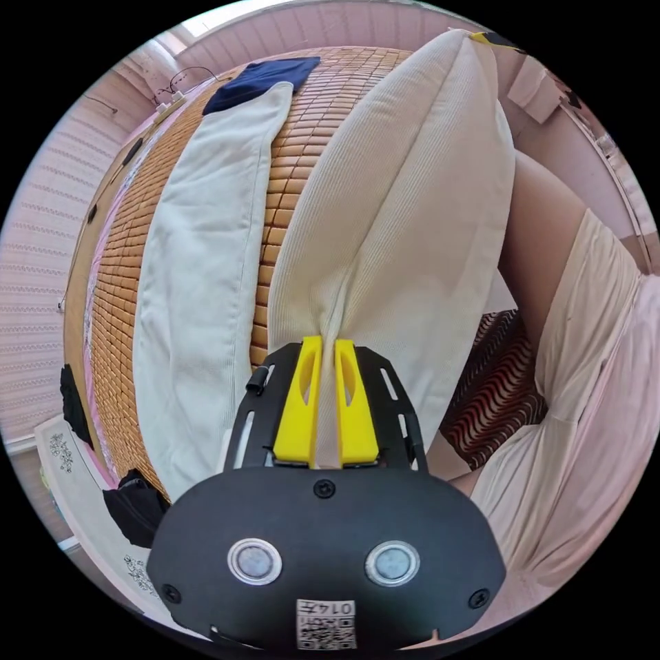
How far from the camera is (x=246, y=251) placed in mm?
169

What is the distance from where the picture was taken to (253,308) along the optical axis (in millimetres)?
171

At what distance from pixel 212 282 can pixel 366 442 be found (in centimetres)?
19.1

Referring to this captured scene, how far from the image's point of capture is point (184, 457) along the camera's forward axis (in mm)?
168

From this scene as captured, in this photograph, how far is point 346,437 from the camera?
0.212 feet

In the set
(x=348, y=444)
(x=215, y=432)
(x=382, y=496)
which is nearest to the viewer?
(x=382, y=496)

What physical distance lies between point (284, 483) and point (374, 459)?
0.107ft

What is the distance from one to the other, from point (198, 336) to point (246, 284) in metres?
0.073

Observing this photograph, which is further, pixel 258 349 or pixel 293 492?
pixel 258 349

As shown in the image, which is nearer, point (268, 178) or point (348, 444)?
point (348, 444)

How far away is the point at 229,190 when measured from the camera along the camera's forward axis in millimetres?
173

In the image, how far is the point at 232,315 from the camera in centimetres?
17.0

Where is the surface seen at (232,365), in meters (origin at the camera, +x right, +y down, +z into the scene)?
(-0.091, 0.032, 0.165)

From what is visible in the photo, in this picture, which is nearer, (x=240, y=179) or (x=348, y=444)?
(x=348, y=444)

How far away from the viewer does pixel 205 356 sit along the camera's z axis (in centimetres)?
16.7

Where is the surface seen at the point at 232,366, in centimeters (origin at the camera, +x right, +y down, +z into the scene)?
(-9.1, 3.3, 16.5)

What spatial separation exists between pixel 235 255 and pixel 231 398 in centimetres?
13.8

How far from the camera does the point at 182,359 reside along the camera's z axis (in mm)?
170

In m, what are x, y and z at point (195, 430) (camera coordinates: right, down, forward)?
(-0.150, 0.109, 0.166)

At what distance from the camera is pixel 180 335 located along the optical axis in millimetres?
171

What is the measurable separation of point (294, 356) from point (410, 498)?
0.083 metres

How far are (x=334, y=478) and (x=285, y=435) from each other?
0.025 meters

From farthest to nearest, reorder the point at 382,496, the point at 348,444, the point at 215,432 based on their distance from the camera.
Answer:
the point at 215,432
the point at 348,444
the point at 382,496
